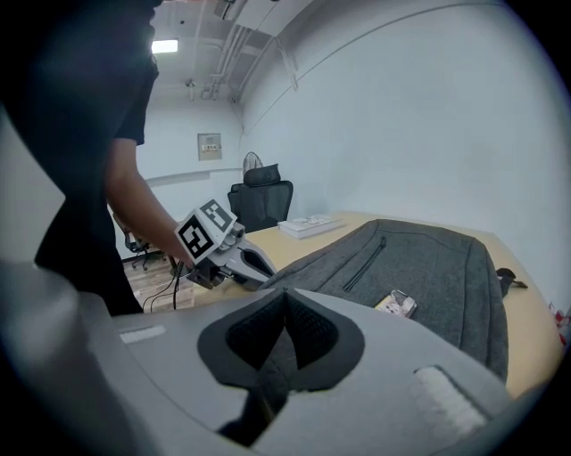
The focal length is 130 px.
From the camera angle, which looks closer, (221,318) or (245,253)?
(221,318)

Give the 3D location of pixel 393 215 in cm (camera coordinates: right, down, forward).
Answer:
(64.7, -5.6, 69.4)

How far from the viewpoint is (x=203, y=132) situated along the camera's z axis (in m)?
2.06

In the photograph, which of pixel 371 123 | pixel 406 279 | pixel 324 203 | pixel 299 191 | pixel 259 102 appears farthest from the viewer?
pixel 259 102

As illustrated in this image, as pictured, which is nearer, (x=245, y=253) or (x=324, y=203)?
(x=245, y=253)

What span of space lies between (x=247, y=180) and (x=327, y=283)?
108.5cm

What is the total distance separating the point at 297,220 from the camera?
65.0cm

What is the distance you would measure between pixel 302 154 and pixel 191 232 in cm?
130.8

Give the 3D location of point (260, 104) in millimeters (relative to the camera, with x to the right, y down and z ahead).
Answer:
(-400, -1827, 1635)

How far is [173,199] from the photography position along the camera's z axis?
2019mm

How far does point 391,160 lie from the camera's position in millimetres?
620

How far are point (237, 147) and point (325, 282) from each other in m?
3.02

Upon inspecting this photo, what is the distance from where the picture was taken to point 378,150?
0.66 meters

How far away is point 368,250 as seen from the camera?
0.25m

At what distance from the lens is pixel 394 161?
1.985 ft

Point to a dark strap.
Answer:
[265,385]

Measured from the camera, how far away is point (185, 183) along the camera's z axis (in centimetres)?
209.2

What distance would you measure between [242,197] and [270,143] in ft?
3.25
